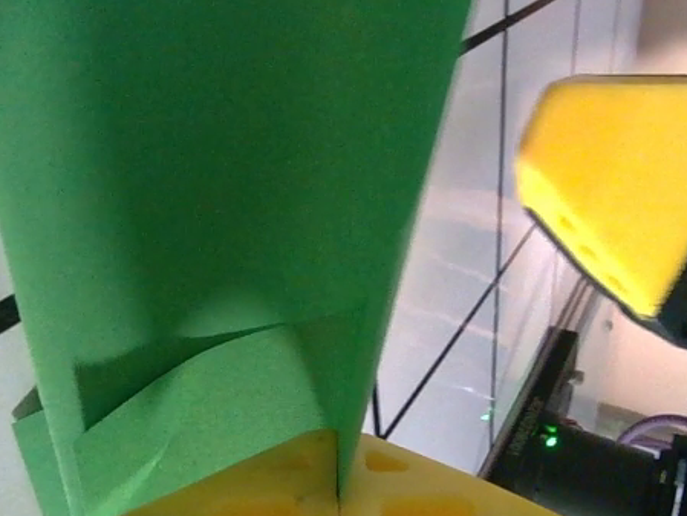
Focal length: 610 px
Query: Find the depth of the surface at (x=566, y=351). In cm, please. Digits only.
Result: 38.8
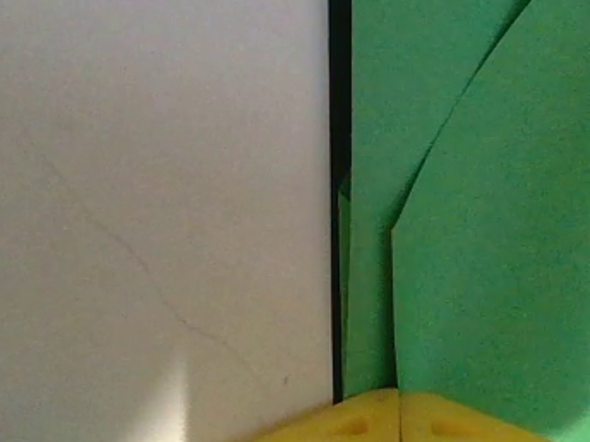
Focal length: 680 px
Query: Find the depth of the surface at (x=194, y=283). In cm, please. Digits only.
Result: 7.3
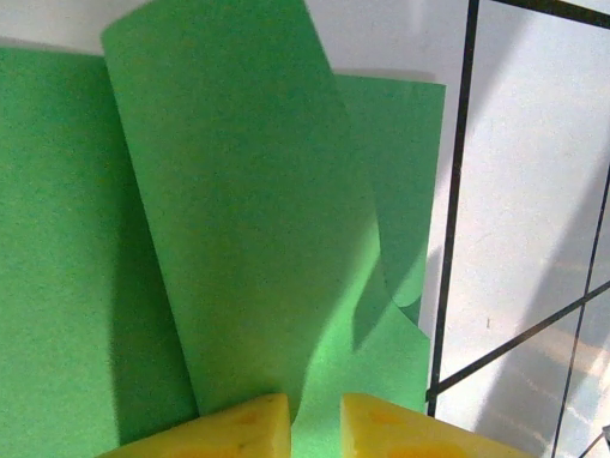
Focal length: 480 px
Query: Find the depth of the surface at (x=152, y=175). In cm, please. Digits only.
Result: 6.4
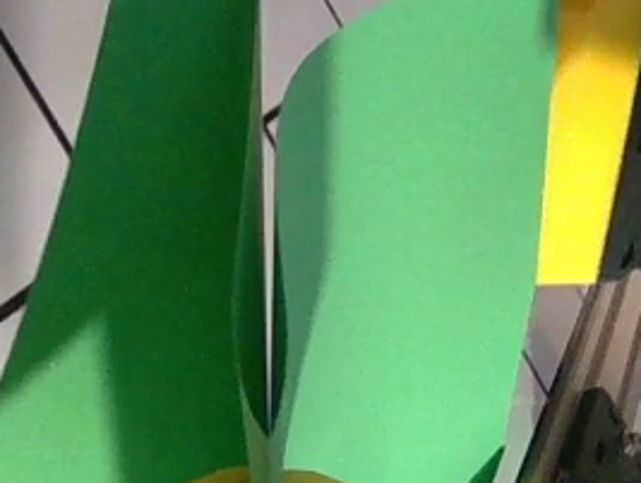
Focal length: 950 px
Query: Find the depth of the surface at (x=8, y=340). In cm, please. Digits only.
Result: 25.1
